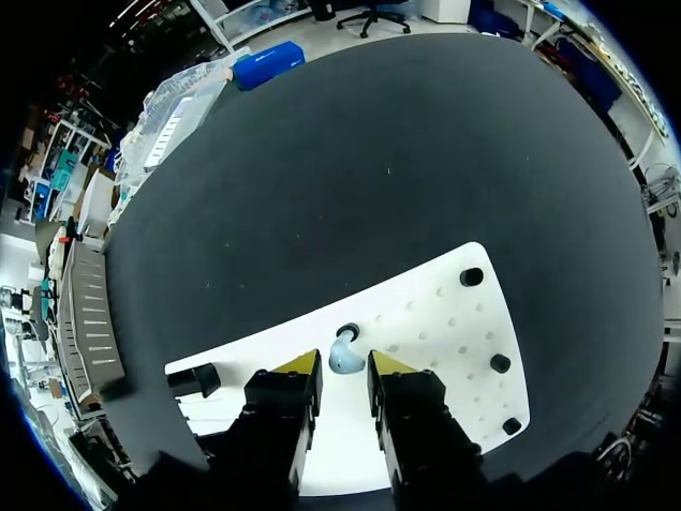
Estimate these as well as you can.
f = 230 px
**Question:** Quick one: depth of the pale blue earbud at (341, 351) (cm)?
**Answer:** 9.9 cm

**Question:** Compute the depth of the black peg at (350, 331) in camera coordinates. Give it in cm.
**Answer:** 12.1 cm

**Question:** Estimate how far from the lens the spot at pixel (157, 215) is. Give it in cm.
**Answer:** 20.4 cm

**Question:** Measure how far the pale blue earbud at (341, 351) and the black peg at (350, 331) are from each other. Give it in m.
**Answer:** 0.022 m

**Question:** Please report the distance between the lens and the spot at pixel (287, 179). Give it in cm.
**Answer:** 16.9 cm

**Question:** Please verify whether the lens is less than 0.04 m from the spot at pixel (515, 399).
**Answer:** No

